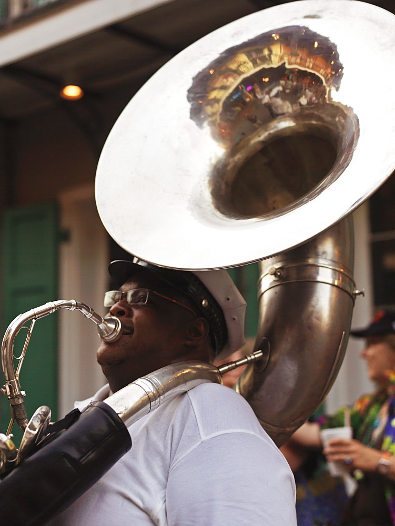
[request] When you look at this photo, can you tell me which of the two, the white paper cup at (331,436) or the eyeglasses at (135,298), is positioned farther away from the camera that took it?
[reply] That would be the white paper cup.
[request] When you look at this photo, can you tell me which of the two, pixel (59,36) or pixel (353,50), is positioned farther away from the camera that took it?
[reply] That would be pixel (59,36).
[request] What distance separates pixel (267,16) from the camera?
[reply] The camera is 2.01m from pixel (267,16).
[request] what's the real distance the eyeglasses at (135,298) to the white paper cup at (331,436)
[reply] About 1.06m apart.
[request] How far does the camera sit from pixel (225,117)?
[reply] Estimated at 2.01m.
